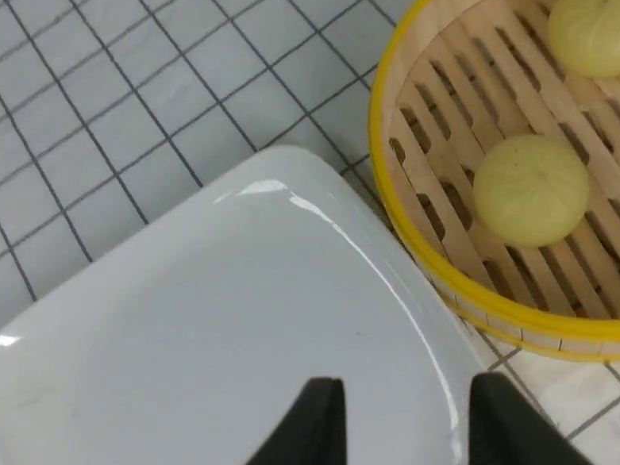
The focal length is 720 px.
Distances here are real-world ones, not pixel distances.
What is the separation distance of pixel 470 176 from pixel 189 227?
6.75 inches

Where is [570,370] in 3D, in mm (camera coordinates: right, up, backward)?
(133, -71, -359)

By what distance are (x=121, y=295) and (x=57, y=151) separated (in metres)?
0.129

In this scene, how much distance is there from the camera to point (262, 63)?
0.493m

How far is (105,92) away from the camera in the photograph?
521 millimetres

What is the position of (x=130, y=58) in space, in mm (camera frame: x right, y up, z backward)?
(-126, 124, -528)

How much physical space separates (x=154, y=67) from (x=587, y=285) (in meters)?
0.332

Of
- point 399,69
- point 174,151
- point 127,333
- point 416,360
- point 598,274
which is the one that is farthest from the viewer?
point 174,151

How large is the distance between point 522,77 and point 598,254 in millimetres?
114

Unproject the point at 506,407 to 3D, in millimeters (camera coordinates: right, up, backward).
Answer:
(27, -25, -99)

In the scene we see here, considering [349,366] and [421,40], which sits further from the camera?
[421,40]

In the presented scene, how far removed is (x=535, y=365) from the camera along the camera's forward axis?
366mm

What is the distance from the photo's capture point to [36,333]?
439 mm

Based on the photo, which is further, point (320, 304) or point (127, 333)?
point (127, 333)

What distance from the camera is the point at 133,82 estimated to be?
1.697ft

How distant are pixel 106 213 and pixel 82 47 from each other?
0.143 metres

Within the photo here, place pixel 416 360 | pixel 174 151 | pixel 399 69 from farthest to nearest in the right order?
pixel 174 151
pixel 399 69
pixel 416 360

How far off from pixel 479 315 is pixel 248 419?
138 millimetres

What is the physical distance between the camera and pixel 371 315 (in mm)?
392

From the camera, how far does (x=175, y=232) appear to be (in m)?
0.444

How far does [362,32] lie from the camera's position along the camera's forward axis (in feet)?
1.576

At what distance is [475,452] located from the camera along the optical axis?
0.105m
